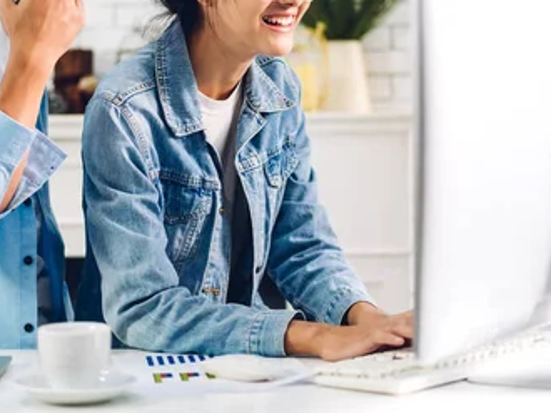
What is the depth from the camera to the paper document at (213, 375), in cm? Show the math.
Edge pixels: (131, 371), (315, 371)
Actual span parallel to the image plane ≈ 21.7 cm
Apparent span = 315 - 131 = 184 px
Focal length ≈ 1230 px
Depth = focal length · actual span / apparent span = 1230 · 21.7 / 184 = 145.1 cm
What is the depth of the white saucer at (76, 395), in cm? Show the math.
Edge pixels: (16, 382), (135, 380)
Actual span parallel to the image plane ≈ 12.8 cm
Apparent span = √((135 - 16)² + (382 - 380)²) = 119 px
Depth = focal length · actual span / apparent span = 1230 · 12.8 / 119 = 132.3 cm
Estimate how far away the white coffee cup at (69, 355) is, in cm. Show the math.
Edge pixels: (37, 350), (111, 350)
Actual span parallel to the image plane ≈ 8.0 cm
Apparent span = 111 - 37 = 74 px
Depth = focal length · actual span / apparent span = 1230 · 8.0 / 74 = 133.0 cm
